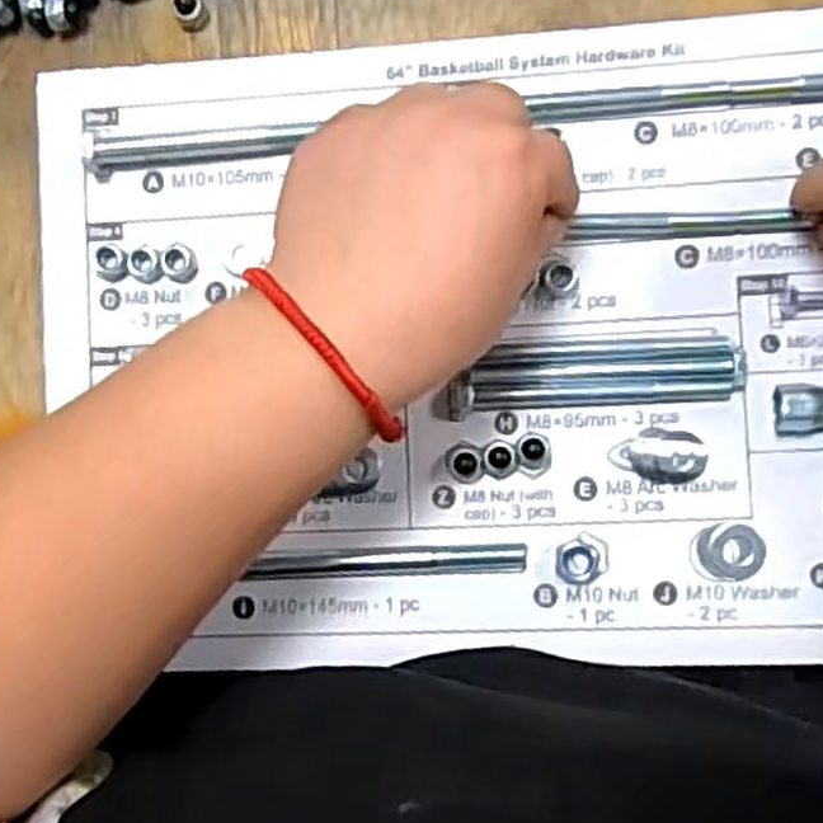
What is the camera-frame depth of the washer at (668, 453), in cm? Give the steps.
Opposite edges: (629, 455), (708, 455)
Real size parallel to the image plane ≈ 2.9 cm
Size in pixels = 708 − 629 = 79 px
Focal length ≈ 940 px
Depth = focal length × real size / size in pixels = 940 × 2.9 / 79 = 34.5 cm
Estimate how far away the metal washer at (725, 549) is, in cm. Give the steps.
Opposite edges: (694, 552), (766, 552)
Real size parallel to the image plane ≈ 2.7 cm
Size in pixels = 766 − 694 = 72 px
Depth = focal length × real size / size in pixels = 940 × 2.7 / 72 = 35.2 cm
